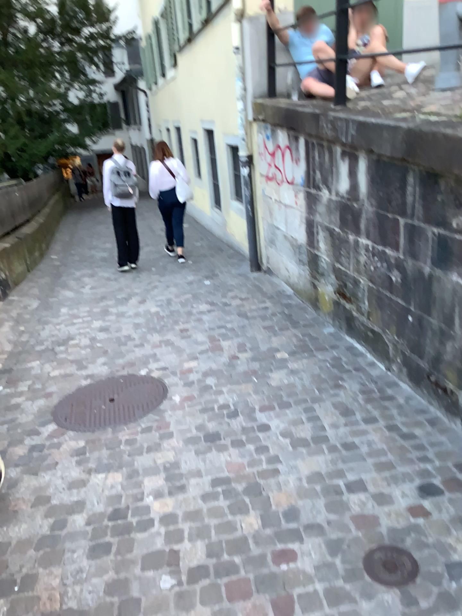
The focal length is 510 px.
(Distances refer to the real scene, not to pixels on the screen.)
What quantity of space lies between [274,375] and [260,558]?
1557 millimetres

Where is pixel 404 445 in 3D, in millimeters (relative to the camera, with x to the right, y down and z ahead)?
(836, 691, 2449)

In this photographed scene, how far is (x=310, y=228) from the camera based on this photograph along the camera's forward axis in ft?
13.9

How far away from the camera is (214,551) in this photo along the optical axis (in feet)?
6.41

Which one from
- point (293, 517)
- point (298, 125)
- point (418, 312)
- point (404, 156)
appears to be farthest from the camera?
point (298, 125)

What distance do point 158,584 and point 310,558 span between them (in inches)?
21.9

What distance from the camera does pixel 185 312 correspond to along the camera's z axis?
4.84m

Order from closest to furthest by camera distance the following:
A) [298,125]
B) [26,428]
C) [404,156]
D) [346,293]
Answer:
[404,156] → [26,428] → [346,293] → [298,125]

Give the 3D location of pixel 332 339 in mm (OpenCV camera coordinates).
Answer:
(762, 284, 3807)

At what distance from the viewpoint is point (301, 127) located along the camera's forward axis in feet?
13.0

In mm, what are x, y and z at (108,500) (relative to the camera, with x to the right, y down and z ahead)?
(-552, 903, 2314)

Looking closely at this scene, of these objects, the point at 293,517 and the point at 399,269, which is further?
the point at 399,269

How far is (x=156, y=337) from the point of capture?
435cm

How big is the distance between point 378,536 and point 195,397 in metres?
1.54

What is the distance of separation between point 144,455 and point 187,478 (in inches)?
13.7

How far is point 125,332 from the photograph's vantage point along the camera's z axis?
4566mm

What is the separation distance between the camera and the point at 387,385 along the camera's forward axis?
304 cm

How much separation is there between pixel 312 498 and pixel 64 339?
308 centimetres

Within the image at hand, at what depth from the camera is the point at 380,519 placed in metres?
2.01

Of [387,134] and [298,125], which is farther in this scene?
[298,125]

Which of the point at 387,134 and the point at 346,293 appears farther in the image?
the point at 346,293

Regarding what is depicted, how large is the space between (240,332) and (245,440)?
159cm

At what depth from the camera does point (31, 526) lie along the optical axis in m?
2.20
